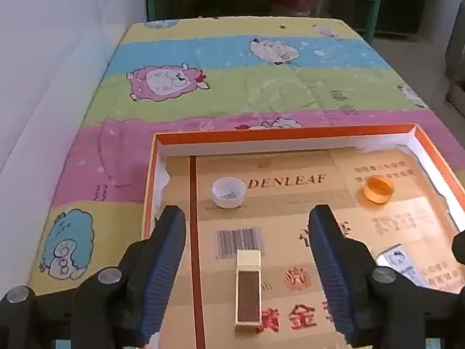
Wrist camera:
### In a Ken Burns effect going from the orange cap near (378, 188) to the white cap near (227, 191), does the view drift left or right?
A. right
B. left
B

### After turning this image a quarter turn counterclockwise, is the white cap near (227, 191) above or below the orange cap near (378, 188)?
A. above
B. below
B

